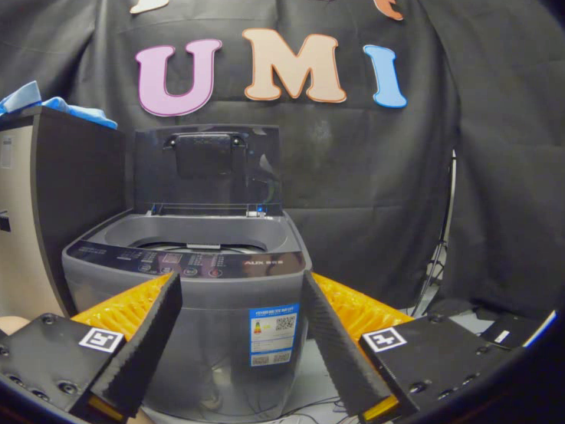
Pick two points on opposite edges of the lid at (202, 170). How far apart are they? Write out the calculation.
Actual span ≈ 35.0 cm
Edges: (134, 170), (278, 170)
Apparent span = 278 − 134 = 144 px
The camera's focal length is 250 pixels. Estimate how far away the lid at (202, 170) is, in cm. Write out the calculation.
Depth = focal length × actual span / apparent span = 250 × 35.0 / 144 = 60.8 cm
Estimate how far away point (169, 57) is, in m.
0.735
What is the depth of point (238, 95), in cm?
75.1
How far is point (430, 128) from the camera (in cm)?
78.1
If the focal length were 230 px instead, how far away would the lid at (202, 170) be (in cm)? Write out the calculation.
Depth = focal length × actual span / apparent span = 230 × 35.0 / 144 = 55.9 cm
